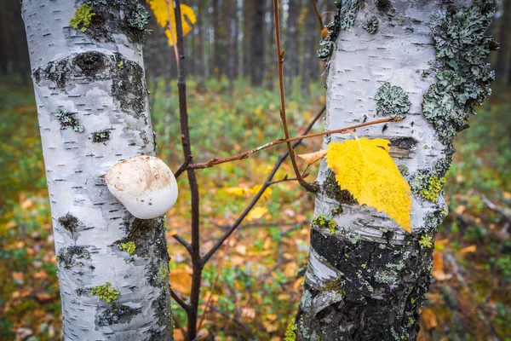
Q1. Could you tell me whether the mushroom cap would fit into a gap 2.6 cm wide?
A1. no

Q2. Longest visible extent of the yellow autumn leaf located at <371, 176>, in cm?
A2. 6.1

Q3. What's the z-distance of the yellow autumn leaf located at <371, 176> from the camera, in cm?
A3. 17.3

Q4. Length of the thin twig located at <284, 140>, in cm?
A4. 13.0

